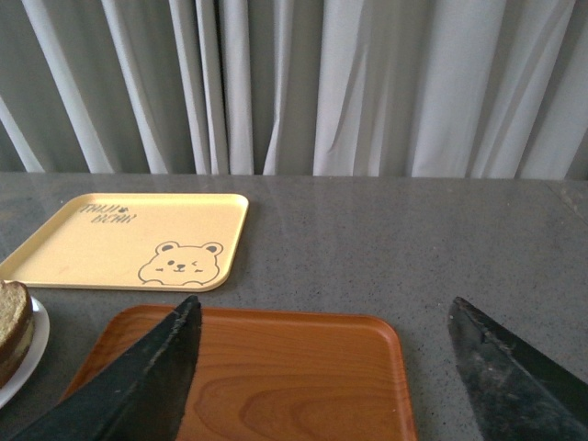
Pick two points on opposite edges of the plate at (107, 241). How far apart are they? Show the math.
Physical span ≈ 30.5 cm
Edge pixels: (26, 241), (237, 243)
Apparent span = √((237 - 26)² + (243 - 241)²) = 211 px
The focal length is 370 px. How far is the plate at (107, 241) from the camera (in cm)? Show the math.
Depth = focal length · physical span / apparent span = 370 · 30.5 / 211 = 53.5 cm
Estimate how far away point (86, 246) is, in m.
0.522
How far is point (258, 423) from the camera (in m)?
0.305
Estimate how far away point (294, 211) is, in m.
0.589
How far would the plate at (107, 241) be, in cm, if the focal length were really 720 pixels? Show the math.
Depth = focal length · physical span / apparent span = 720 · 30.5 / 211 = 104.1 cm
